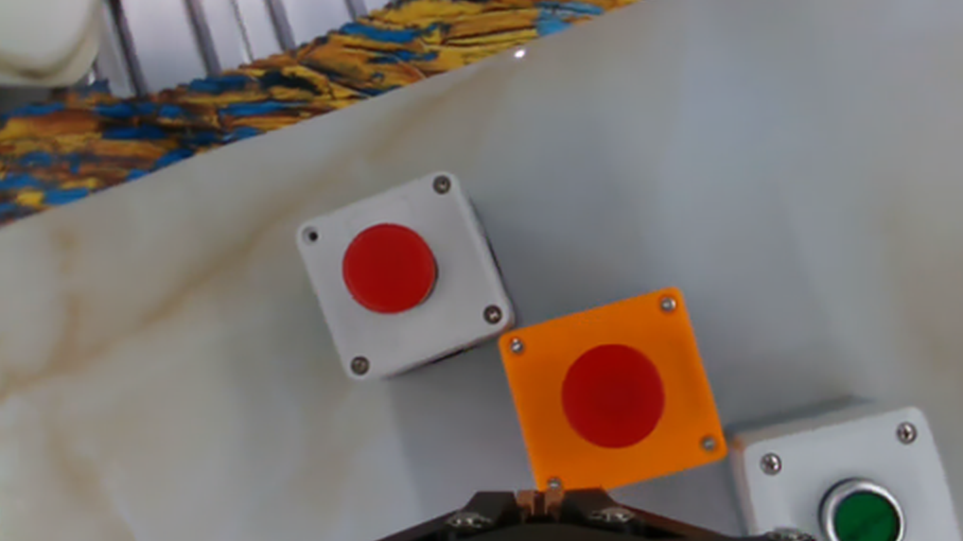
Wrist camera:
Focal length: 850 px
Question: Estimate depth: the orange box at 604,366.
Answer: 32.8 cm.

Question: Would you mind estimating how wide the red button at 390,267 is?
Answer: 3.5 cm.

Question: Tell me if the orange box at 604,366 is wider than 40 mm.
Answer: Yes.

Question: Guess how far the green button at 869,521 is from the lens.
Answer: 32.1 cm.

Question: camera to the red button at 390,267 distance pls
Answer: 32.5 cm.

